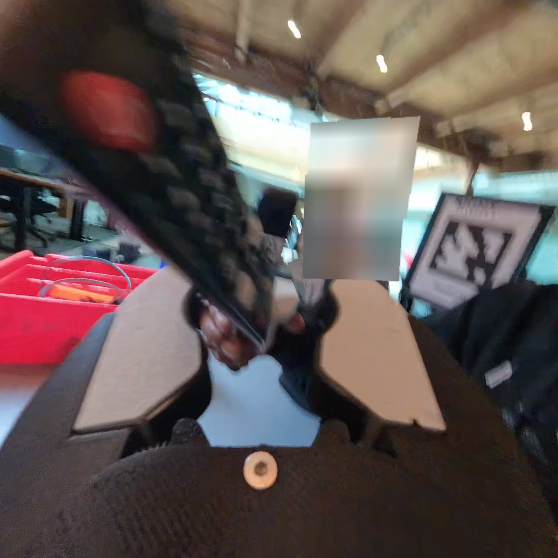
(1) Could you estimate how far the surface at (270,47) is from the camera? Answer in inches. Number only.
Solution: 173.5
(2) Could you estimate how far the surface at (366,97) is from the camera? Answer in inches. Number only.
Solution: 197.2
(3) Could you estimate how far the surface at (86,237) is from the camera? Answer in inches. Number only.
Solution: 154.2
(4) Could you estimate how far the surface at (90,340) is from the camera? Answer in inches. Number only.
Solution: 3.0
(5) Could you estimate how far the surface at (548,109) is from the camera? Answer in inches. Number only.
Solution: 169.2
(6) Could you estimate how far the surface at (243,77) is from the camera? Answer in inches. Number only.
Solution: 184.4
